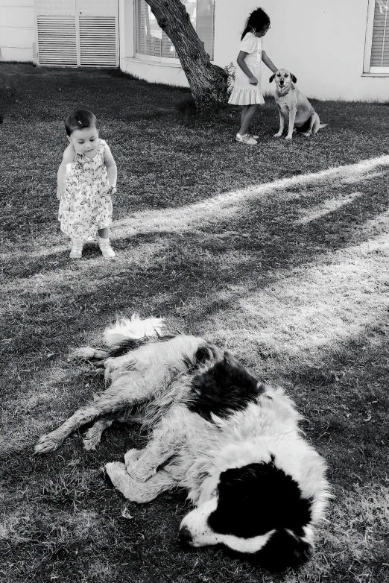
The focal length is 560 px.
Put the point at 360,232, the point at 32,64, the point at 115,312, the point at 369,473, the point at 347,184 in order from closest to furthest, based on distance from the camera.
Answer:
the point at 369,473, the point at 115,312, the point at 360,232, the point at 347,184, the point at 32,64

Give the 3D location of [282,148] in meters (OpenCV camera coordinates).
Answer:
(1.29, -2.10, 8.20)

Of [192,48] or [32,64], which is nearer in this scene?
[192,48]

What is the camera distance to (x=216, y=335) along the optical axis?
3.68 metres

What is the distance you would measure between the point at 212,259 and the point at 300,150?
3973 millimetres

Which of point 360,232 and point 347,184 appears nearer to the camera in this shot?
point 360,232

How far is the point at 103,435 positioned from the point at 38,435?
325mm

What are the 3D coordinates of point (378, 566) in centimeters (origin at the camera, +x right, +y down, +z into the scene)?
(73, 110, 223)

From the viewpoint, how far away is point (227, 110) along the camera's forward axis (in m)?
9.76

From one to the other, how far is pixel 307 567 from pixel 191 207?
14.2 feet

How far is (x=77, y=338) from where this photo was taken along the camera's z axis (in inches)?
142

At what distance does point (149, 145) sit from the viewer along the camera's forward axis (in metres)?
8.34

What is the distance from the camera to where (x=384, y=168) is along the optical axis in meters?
7.28

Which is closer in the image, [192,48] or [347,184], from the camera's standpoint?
[347,184]

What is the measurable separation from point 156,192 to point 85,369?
3.53 metres

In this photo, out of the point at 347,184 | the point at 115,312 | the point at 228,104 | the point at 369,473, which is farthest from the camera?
the point at 228,104

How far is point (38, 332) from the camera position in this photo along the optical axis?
3.69m

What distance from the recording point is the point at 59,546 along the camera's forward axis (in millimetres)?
2244

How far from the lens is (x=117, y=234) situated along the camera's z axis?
17.3 ft

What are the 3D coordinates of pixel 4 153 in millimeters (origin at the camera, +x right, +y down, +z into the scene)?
(-2672, -1948, 7848)

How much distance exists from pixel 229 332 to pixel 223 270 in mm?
1016

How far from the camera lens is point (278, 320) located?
391cm

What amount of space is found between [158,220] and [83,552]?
385 centimetres
